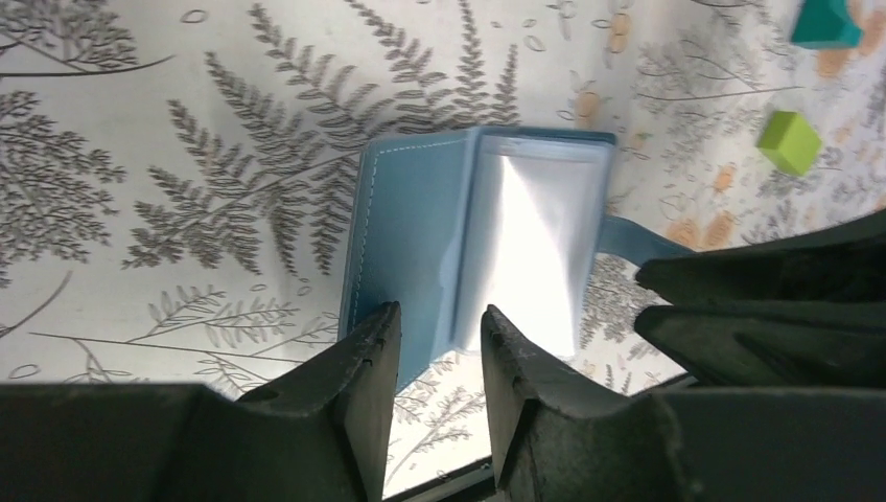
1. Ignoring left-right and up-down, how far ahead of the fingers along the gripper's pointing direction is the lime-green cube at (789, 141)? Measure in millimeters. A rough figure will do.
About 150 mm along the axis.
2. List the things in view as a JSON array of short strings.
["dark gripper", "blue stitched book-like item with a white panel", "lime-green block", "teal block", "leaf-patterned surface"]
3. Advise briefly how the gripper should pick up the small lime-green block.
Grip it gently by two opposite sides.
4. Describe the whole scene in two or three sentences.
A dark gripper reaches over a pale surface printed with ferns, leafy sprigs and orange patches. Near its fingers is a blue, stitched, book-like item with a white inner panel and a blue strap. A lime-green block and part of a teal block sit toward the upper right.
